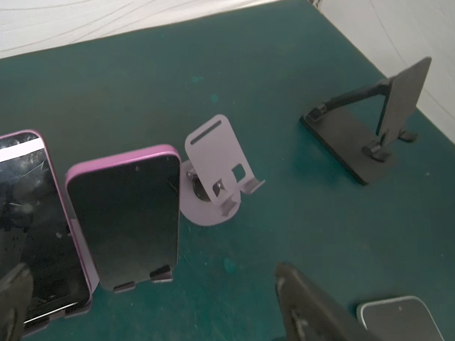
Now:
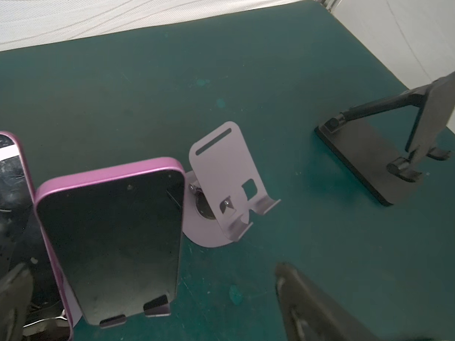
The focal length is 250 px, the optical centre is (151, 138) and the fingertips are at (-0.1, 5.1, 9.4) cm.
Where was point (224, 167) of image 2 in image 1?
[216, 154]
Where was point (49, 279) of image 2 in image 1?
[71, 251]
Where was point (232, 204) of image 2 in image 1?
[224, 187]
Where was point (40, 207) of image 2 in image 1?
[69, 187]
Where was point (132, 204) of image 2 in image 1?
[139, 184]
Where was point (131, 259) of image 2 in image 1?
[137, 240]
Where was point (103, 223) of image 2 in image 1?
[116, 199]
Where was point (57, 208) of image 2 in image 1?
[81, 187]
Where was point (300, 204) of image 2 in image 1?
[287, 186]
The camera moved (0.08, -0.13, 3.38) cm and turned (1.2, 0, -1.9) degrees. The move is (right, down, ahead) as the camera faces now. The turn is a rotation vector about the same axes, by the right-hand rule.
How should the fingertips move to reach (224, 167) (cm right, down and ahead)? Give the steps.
Match in image 1: (216, 154)
Lens distortion: small
Corrected for the turn = (216, 154) rotated by (-1.2, 0, 1.9) degrees = (215, 161)
Disparity in x = 215 − 224 = -9 px, too small to triangulate
Estimated depth ≈ 21.7 cm
Right of the camera ≈ 6.3 cm
Down from the camera ≈ 2.3 cm
From the fingertips = (right, down, depth) − fingertips = (6.3, 2.3, 21.7) − (-0.1, 5.1, 9.4) = (6.4, -2.8, 12.3) cm
Between the fingers? no
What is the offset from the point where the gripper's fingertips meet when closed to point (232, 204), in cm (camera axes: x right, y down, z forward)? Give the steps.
Match in image 1: (224, 187)
Lens distortion: small
Corrected for the turn = (224, 187) rotated by (-1.2, 0, 1.9) degrees = (223, 195)
Disparity in x = 223 − 232 = -9 px, too small to triangulate
Estimated depth ≈ 21.9 cm
Right of the camera ≈ 7.1 cm
Down from the camera ≈ 5.4 cm
From the fingertips = (right, down, depth) − fingertips = (7.1, 5.4, 21.9) − (-0.1, 5.1, 9.4) = (7.2, 0.3, 12.5) cm
Between the fingers? no
